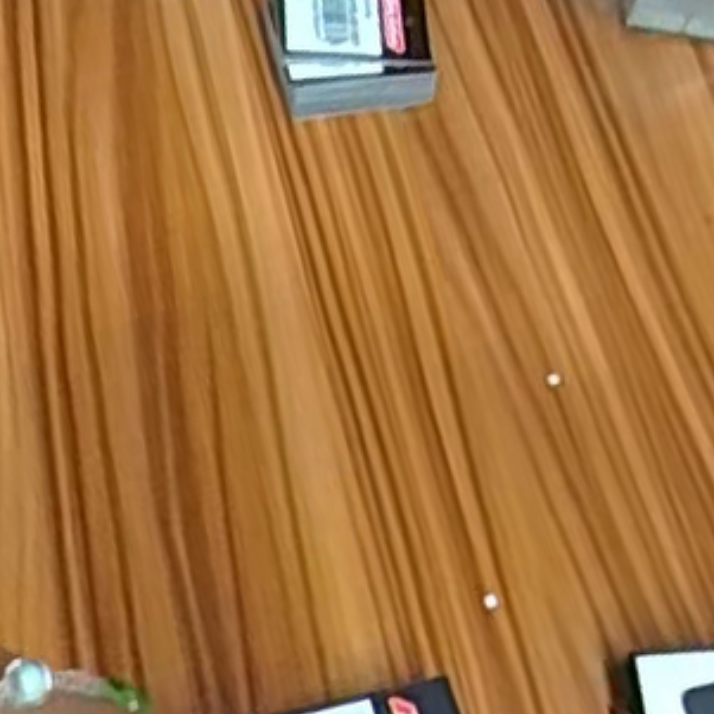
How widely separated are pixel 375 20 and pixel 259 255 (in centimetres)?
9.5

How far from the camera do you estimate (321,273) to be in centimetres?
44.9

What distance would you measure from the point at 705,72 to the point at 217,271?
20.5 cm

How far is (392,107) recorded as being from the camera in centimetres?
47.3

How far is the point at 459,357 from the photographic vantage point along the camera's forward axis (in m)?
0.440

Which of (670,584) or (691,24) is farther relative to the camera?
(691,24)

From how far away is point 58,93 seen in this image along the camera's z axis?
1.510ft

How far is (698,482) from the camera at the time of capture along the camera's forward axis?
436 mm

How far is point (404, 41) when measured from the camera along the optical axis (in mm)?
472

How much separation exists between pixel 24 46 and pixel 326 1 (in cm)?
10.7

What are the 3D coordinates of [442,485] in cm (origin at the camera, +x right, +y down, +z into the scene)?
(2.4, 3.7, 41.9)

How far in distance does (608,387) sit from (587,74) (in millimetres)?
132

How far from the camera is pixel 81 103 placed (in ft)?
1.508

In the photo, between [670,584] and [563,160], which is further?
[563,160]

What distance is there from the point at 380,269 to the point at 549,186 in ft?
0.229

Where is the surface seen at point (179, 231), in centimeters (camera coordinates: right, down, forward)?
(-5.8, -4.1, 44.2)

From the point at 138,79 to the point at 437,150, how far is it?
4.22 inches

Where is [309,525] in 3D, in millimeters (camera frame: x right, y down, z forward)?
(-14, 49, 407)

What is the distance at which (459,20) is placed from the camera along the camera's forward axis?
50.9cm

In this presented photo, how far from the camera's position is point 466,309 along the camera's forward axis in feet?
1.473
